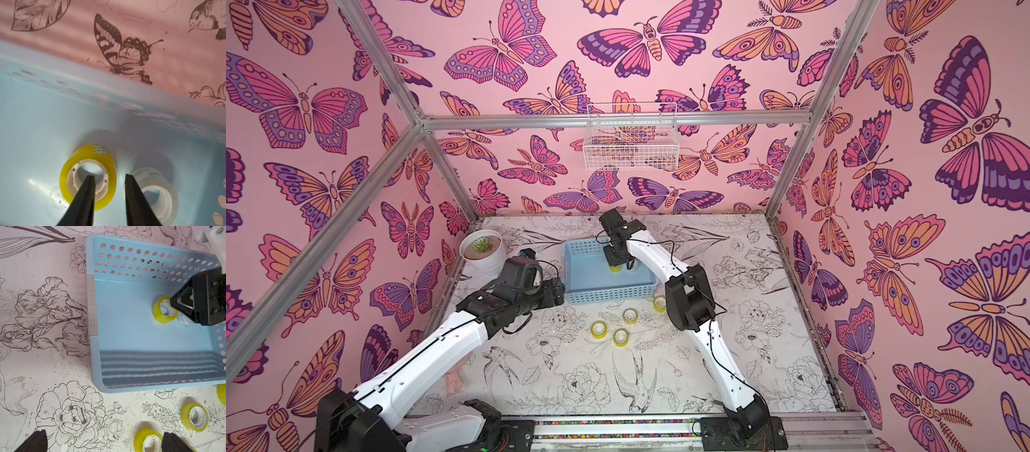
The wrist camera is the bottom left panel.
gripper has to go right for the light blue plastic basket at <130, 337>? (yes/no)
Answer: yes
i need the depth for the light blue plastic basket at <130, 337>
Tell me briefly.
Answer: About 0.288 meters from the camera.
